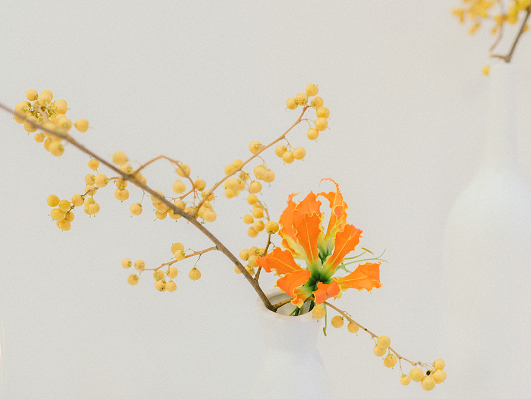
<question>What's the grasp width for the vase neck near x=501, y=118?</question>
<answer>1.9 centimetres</answer>
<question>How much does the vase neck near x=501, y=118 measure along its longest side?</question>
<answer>7.8 centimetres</answer>
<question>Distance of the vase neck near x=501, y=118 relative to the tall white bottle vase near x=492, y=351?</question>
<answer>16.7 centimetres</answer>
